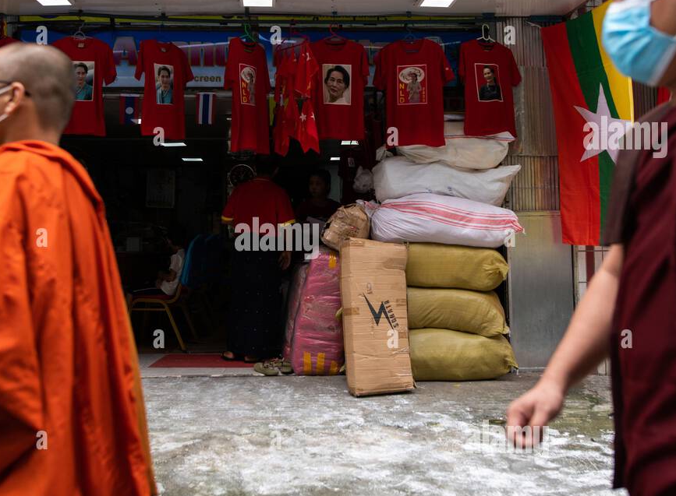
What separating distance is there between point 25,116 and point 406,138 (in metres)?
5.33

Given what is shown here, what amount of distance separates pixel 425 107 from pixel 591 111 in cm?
148

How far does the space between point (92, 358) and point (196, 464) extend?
2.69 meters

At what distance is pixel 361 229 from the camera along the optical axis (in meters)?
6.41

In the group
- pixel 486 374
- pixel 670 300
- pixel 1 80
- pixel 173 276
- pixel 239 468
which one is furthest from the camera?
pixel 173 276

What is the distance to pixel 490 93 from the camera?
272 inches

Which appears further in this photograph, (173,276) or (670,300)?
(173,276)

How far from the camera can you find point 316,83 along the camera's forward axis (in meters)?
6.74

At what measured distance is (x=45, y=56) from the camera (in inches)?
65.2

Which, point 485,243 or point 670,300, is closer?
point 670,300

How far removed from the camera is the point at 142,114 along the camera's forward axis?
6901 mm

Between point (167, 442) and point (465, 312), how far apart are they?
10.3 ft

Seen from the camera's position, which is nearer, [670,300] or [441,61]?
[670,300]

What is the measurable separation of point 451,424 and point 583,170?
304 centimetres

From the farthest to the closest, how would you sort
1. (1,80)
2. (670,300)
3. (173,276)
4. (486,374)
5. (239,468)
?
1. (173,276)
2. (486,374)
3. (239,468)
4. (1,80)
5. (670,300)

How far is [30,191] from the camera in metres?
1.45

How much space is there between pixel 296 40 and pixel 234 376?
3.42 m

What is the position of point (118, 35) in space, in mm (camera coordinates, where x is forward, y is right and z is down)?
(6930, -2236, -2170)

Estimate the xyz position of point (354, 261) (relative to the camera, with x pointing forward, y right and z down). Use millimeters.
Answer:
(6005, 136, 118)

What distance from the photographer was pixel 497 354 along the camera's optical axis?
6474 mm

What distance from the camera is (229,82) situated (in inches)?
263

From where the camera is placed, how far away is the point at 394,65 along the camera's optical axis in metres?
6.87

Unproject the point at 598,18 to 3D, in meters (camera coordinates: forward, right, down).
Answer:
(6.30, 2.25, -1.99)
